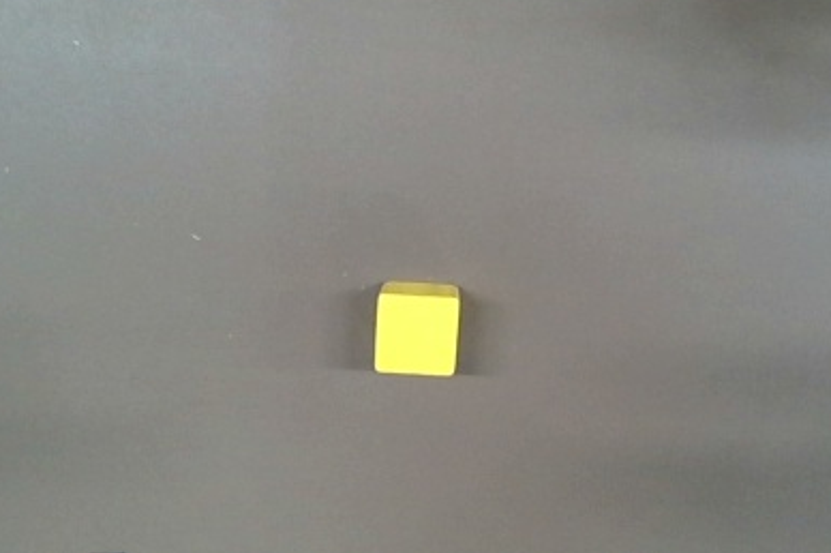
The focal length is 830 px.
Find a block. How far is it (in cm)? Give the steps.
Position in the image: (414, 329)
Endpoints: (373, 329), (461, 329)
Size in pixels = 461 - 373 = 88 px
Actual size ~ 5.3 cm
Distance = focal length * actual size / size in pixels = 830 * 5.3 / 88 = 50.0 cm
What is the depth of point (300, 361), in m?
0.558
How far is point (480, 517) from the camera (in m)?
0.574
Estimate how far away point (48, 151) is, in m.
0.538
